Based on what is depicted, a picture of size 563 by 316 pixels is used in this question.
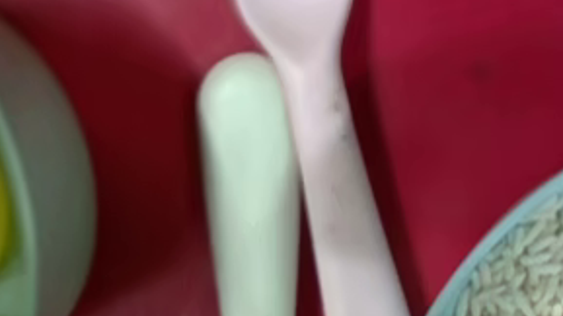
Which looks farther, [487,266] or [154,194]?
[154,194]

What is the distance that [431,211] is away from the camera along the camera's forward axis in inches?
5.46

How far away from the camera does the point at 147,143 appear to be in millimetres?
151

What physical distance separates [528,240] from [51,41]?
116mm

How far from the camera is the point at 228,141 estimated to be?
137 millimetres

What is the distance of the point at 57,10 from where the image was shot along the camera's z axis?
0.496 ft

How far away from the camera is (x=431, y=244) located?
0.458 feet

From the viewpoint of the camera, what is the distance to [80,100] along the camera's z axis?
153mm

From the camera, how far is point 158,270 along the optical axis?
15.4 centimetres

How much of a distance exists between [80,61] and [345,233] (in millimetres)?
74

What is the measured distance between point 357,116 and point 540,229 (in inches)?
1.77

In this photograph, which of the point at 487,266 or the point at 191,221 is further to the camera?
the point at 191,221

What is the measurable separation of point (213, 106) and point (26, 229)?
0.049 m

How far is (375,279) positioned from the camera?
0.445ft

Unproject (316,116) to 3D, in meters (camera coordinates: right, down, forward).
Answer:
(0.007, -0.008, 0.133)

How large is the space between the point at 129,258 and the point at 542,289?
9.5 cm

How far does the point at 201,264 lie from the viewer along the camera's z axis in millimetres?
152

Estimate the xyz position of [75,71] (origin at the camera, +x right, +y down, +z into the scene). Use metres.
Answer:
(-0.048, -0.020, 0.152)

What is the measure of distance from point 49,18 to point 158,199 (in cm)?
4.9

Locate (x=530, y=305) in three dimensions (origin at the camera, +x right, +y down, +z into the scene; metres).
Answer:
(0.050, 0.029, 0.123)
